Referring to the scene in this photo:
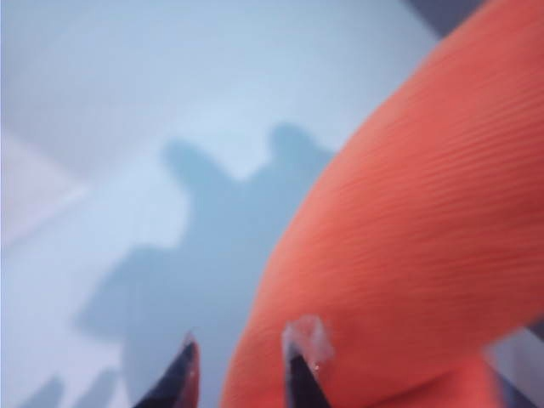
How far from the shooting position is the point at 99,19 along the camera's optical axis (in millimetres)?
378

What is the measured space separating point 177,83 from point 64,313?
0.243 meters

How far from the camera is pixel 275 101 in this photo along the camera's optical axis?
1.535ft

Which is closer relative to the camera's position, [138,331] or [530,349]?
[138,331]

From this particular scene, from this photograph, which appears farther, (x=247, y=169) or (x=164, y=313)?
(x=247, y=169)

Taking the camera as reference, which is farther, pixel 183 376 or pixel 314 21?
pixel 314 21

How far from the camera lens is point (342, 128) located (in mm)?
517

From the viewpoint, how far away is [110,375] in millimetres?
248

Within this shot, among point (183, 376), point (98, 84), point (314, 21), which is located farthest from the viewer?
point (314, 21)

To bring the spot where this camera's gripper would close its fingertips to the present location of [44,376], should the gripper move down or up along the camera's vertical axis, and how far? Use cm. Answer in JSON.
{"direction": "down", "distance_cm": 6.5}

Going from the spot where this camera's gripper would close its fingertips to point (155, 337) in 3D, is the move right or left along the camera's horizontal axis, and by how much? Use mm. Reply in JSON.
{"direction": "left", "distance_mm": 78}

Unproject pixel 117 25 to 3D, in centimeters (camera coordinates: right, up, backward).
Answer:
(-16.1, 17.9, -38.7)

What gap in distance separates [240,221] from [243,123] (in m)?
0.120

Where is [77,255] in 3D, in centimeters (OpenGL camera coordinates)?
(-14.1, -3.5, -27.1)

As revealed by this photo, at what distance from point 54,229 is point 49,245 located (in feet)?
0.038

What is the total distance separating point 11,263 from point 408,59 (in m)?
0.718

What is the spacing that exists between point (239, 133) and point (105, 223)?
17.4 cm

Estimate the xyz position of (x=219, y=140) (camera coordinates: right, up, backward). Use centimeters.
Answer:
(-6.0, 6.5, -39.0)

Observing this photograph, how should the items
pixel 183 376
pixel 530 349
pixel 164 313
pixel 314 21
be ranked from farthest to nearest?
pixel 314 21, pixel 530 349, pixel 164 313, pixel 183 376

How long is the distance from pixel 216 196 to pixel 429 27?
2.552 ft

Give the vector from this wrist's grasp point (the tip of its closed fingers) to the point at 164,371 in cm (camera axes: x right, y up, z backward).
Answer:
(-7.0, -7.6, -17.1)

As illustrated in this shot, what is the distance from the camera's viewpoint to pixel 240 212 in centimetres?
36.3

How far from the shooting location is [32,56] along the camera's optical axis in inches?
12.65

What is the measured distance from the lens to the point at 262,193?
388mm

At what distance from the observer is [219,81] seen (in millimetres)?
431

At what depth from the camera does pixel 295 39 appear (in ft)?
1.824

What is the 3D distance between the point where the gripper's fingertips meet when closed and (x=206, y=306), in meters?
0.218
